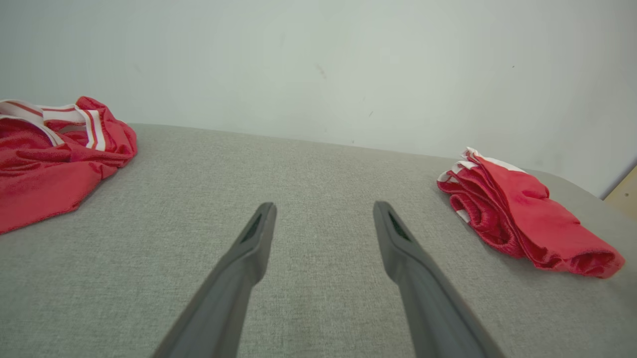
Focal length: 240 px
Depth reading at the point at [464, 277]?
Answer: That's 21.0 centimetres.
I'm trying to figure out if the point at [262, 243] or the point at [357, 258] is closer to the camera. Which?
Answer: Going with the point at [262, 243].
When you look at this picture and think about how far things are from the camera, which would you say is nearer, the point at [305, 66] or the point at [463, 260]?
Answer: The point at [463, 260], it seems.
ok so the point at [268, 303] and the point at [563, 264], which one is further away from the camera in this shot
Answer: Farther: the point at [563, 264]
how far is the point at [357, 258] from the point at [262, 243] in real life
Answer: That's roughly 14.5 centimetres.
